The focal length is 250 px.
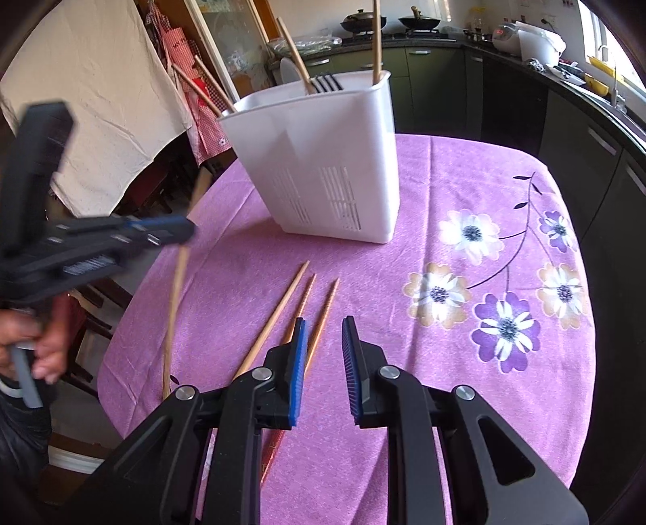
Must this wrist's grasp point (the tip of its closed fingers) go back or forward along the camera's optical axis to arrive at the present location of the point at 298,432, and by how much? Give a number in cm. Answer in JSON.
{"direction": "forward", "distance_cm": 3.7}

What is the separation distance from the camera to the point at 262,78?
1206mm

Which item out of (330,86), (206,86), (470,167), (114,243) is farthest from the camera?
(206,86)

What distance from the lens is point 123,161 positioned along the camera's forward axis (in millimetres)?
711

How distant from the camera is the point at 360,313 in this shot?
0.213 metres

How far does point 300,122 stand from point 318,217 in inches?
4.17

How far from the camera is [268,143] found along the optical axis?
18.3 centimetres

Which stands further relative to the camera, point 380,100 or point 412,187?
point 412,187

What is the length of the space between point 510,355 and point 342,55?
5.597ft

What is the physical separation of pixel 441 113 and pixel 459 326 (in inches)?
69.97

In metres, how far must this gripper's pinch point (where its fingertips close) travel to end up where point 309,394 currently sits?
0.087

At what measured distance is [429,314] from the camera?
0.634ft

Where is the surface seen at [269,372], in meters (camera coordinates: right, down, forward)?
(-0.017, 0.036, 0.078)

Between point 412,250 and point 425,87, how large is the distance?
1.636 m

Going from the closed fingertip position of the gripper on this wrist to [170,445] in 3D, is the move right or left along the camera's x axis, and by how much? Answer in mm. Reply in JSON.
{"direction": "left", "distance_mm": 39}

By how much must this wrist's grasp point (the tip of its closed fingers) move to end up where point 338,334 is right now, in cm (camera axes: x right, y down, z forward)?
(1.4, 2.2, 7.8)

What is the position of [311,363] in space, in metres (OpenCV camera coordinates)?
(-0.008, 0.082, 0.199)

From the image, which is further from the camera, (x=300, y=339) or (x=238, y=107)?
(x=238, y=107)

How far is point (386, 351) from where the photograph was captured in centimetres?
18.8

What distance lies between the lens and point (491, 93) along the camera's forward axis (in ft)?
2.751

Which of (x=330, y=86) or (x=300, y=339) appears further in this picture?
(x=330, y=86)

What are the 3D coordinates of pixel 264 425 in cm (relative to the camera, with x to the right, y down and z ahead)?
(-1.7, 4.8, 6.2)

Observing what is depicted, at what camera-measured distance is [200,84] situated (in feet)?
2.766

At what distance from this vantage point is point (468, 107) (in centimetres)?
121.4

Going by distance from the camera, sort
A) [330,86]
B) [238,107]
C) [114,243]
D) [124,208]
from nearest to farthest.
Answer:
[114,243], [330,86], [238,107], [124,208]

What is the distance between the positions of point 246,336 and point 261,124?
0.191 meters

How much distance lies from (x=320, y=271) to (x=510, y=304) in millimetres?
190
